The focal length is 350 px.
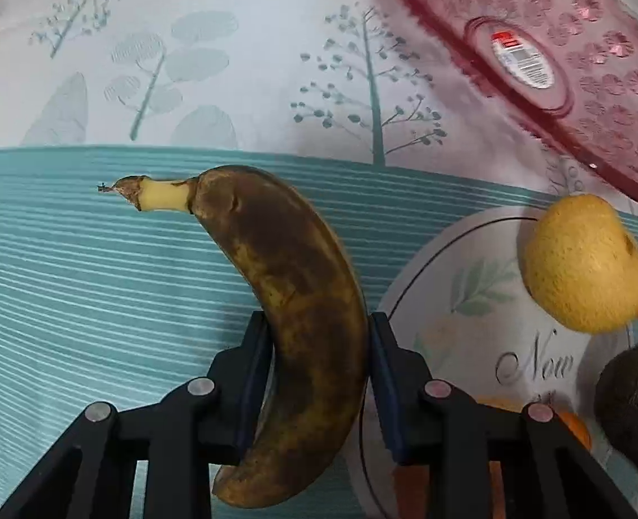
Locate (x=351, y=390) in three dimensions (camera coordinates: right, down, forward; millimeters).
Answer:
(9, 37, 93)

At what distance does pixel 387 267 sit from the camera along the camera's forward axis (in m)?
0.15

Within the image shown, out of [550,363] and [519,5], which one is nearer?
[550,363]

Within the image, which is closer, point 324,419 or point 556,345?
point 324,419

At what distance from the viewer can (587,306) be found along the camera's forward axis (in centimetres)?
10.5

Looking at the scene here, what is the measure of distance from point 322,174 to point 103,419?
131mm

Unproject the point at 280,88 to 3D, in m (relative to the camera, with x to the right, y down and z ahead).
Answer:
(-0.020, -0.088, 0.163)

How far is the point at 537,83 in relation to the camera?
18.3 cm

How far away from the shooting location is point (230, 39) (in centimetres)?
16.8

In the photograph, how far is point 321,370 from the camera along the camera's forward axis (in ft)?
0.30

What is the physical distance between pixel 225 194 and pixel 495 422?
0.10 m

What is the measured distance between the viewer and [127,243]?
14.0 cm

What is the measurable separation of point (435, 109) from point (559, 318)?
124mm

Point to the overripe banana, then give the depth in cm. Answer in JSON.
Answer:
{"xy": [281, 304], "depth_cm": 9.4}

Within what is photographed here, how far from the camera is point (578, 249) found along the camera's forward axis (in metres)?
0.11

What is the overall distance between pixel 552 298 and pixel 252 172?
0.12 meters

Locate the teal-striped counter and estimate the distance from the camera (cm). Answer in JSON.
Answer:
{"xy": [32, 276], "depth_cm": 13.1}

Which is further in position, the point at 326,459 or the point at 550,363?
the point at 550,363

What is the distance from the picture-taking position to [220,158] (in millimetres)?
152
